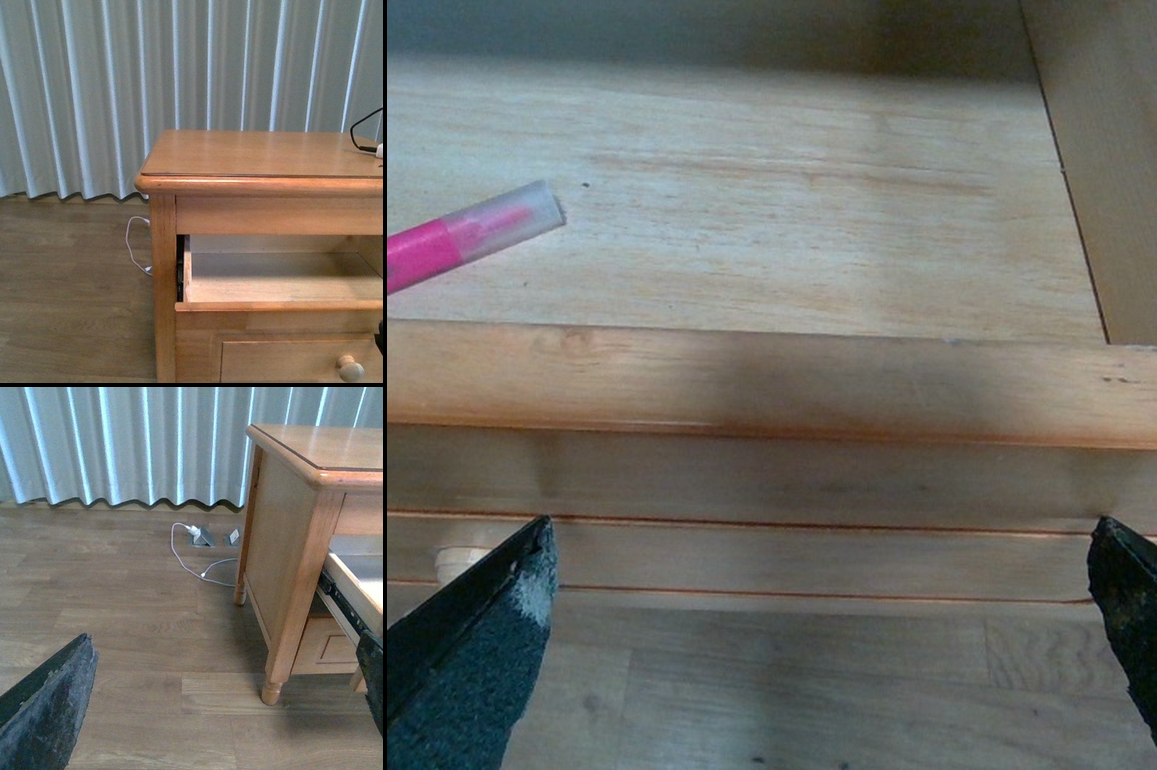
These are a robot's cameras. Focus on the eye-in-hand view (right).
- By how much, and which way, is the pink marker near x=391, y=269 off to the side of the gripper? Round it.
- Left 12 cm
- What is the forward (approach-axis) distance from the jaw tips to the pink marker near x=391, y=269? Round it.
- 12 cm
